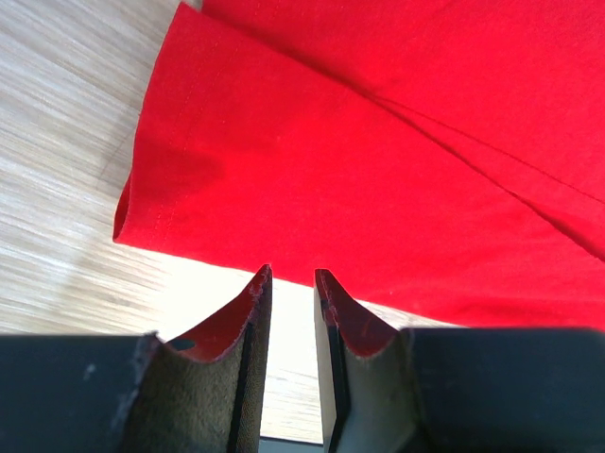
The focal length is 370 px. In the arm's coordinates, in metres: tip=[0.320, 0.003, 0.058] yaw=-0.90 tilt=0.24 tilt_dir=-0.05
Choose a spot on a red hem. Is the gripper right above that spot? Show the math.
Red hem: pixel (150, 168)
Spot straight below the gripper: (281, 208)
Gap right in the picture ≈ -0.052 m
Gap up in the picture ≈ 0.034 m
Picture right, in the arm's axes = (cos(yaw), sin(yaw)) = (cos(-0.90), sin(-0.90)) = (0.622, -0.783)
Picture up, in the arm's axes = (-sin(yaw), cos(yaw)) = (0.783, 0.622)
Move = gap right · picture right + gap up · picture up = -0.052 · (0.622, -0.783) + 0.034 · (0.783, 0.622) = (-0.006, 0.062) m
New position = tip + move = (0.320, 0.003) + (-0.006, 0.062) = (0.314, 0.065) m
Length of the move = √((-0.006)² + 0.062²) = 0.062 m
Lined up (within 0.02 m)? 0.062 ≥ 0.02, so no
